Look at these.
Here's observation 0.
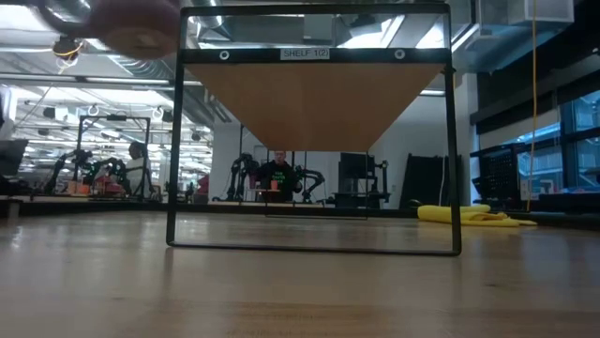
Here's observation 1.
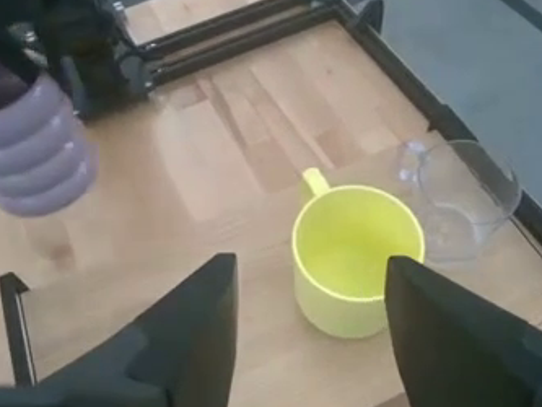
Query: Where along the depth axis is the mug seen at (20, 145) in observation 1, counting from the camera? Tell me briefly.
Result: Maybe 38.3 cm.
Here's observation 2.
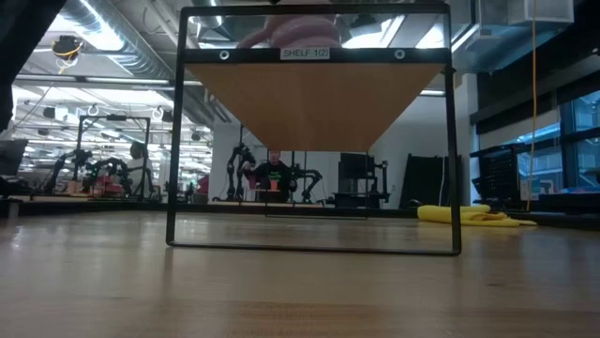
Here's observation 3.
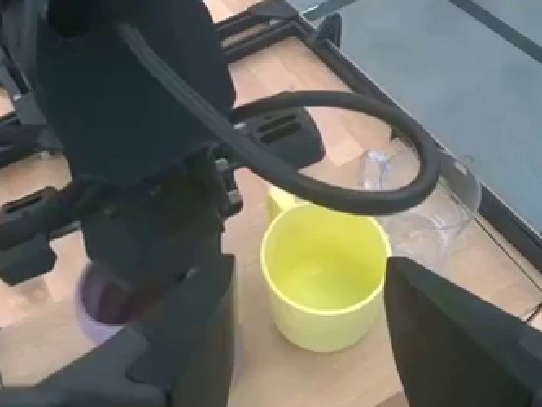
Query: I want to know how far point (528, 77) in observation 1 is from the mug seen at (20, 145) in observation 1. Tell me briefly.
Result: Roughly 185.5 cm in a straight line.
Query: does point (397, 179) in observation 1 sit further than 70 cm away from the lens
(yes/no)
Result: no
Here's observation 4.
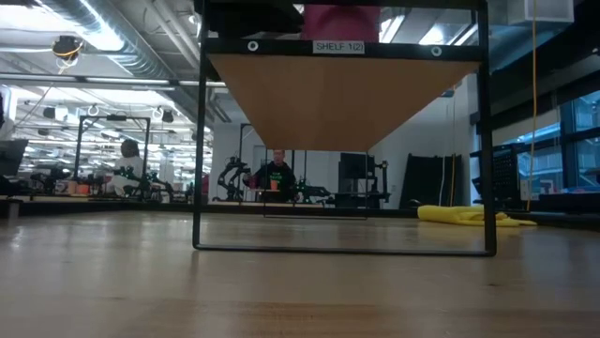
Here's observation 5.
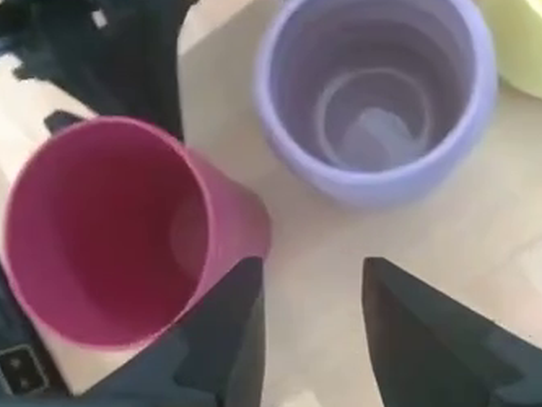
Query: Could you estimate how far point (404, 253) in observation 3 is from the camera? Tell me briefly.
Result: Somewhere near 44.8 cm.
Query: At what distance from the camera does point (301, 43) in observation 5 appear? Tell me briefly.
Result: Somewhere near 23.9 cm.
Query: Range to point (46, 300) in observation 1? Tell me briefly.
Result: Estimated at 43.9 cm.
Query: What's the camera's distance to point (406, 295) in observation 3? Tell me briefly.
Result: The depth is 9.6 cm.
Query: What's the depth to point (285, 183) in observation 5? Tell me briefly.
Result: Point (285, 183) in observation 5 sits about 30.1 cm away.
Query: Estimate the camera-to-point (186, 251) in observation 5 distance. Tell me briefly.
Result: I'd say 31.1 cm.
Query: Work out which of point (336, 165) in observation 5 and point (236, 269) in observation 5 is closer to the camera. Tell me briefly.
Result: Point (236, 269) in observation 5, by the look of it.
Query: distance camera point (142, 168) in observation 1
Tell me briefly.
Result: I'd say 68.7 cm.
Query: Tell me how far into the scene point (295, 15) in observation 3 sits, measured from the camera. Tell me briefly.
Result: I'd say 82.7 cm.
